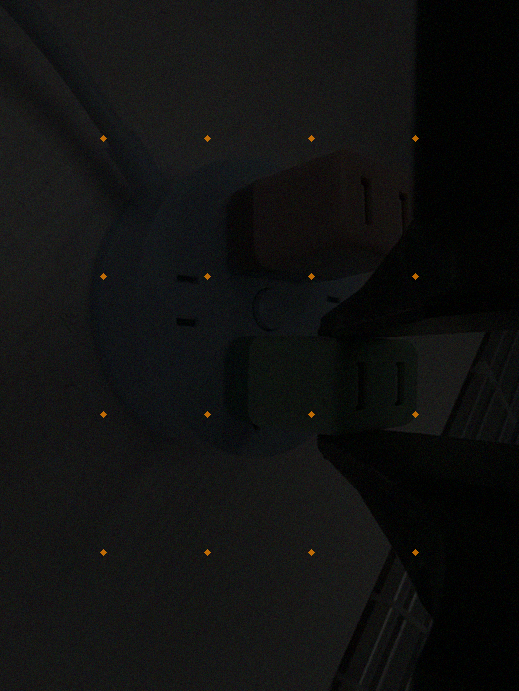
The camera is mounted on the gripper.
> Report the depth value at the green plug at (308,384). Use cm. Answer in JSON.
{"estimate_cm": 13.7}
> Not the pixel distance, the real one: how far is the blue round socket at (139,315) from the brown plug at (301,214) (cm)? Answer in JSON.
{"estimate_cm": 5.2}
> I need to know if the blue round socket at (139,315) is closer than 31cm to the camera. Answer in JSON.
{"estimate": true}
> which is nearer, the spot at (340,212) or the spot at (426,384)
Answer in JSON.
{"estimate": "spot at (340,212)"}
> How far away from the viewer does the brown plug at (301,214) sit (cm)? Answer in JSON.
{"estimate_cm": 13.9}
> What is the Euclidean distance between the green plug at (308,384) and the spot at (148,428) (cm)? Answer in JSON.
{"estimate_cm": 6.4}
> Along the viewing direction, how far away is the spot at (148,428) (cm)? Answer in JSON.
{"estimate_cm": 17.2}
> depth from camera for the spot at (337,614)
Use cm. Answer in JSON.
{"estimate_cm": 23.9}
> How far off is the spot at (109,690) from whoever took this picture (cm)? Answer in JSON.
{"estimate_cm": 16.2}
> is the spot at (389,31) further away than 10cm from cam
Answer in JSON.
{"estimate": true}
